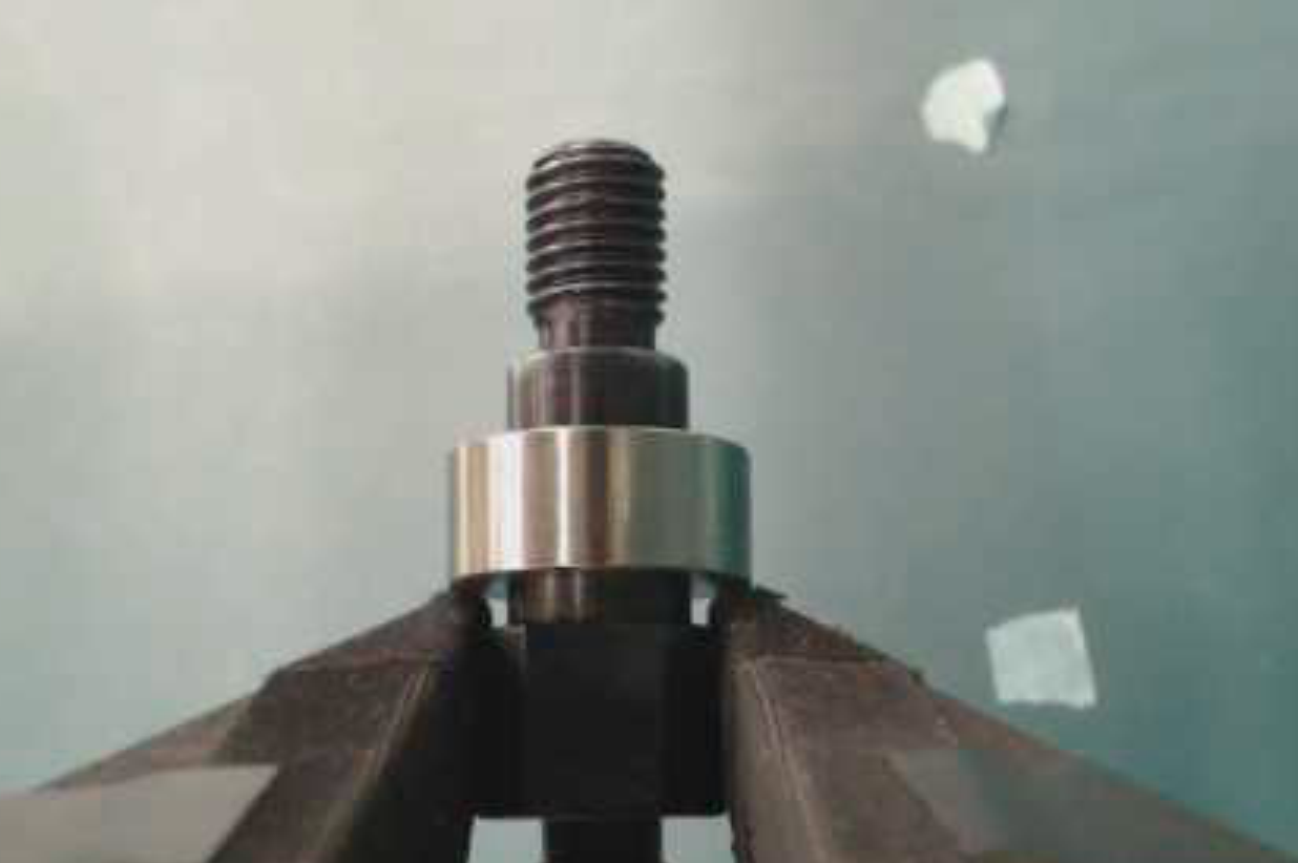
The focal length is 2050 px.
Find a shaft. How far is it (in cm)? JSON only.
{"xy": [597, 234], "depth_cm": 16.0}
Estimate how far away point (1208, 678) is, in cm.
22.2
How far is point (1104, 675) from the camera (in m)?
0.225
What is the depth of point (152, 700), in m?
0.253
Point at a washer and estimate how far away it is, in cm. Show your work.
Location: (600, 505)
Edges: (455, 501), (748, 504)
Size in the image = √((748 - 455)² + (504 - 501)²) = 293 px
True size ≈ 2.3 cm
Distance from the camera = focal length · true size / size in the image = 2050 · 2.3 / 293 = 16.1 cm
